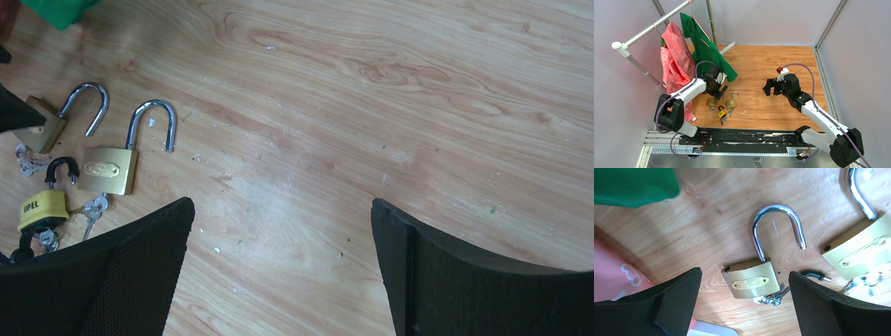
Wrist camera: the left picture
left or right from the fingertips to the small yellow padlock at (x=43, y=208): Left
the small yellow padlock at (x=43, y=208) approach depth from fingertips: 94 millimeters
